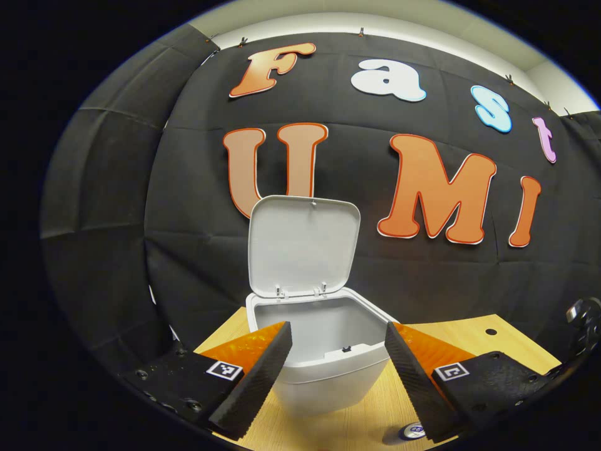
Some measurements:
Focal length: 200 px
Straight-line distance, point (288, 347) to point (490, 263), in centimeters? 73.2 centimeters
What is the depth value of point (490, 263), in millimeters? 448 millimeters
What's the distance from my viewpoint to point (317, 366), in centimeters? 17.9 centimeters
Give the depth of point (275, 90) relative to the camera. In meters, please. 0.501 meters
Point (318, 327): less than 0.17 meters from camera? nope
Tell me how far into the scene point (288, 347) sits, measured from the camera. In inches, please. 5.1 inches
